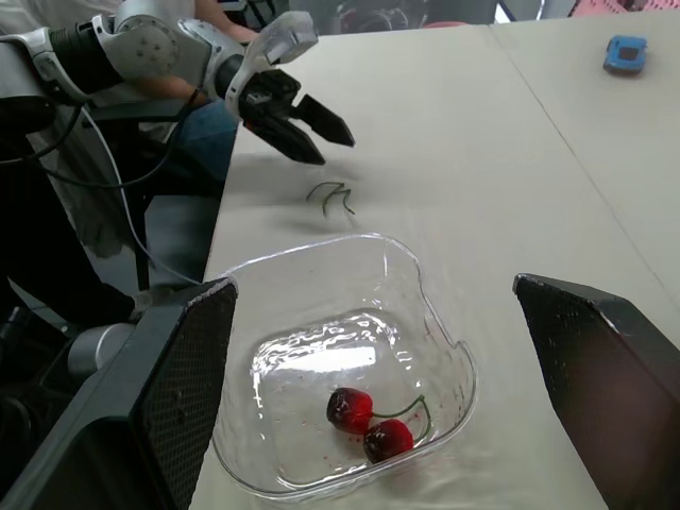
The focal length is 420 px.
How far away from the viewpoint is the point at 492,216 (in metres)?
0.400

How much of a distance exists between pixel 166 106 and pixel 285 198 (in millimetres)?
540

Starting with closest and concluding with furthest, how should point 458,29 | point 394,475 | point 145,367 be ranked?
point 145,367
point 394,475
point 458,29

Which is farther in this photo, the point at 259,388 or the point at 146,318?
the point at 259,388

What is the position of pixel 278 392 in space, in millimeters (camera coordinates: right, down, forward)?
(-46, 103, 306)

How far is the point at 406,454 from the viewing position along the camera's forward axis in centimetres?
24.7

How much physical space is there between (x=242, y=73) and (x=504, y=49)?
437 millimetres

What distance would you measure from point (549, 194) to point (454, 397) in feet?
0.796

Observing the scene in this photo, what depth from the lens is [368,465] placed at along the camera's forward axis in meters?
0.264

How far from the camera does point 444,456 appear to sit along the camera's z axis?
0.263 metres

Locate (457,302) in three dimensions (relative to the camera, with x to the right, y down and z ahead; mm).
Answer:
(95, 39, 337)

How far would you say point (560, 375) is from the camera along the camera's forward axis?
0.270ft

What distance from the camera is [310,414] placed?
292 mm

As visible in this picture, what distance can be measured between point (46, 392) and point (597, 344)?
17.58 inches

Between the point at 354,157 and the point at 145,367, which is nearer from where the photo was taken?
the point at 145,367

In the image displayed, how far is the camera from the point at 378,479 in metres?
0.259

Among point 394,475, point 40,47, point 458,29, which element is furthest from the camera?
point 458,29

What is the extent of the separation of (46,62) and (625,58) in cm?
67.0

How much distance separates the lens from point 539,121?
1.622ft

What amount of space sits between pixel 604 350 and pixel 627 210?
1.310 ft

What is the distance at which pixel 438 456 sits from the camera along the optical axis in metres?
0.264

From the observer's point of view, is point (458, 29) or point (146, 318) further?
point (458, 29)

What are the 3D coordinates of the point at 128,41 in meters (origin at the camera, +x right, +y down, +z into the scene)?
(-0.191, -0.190, 0.368)
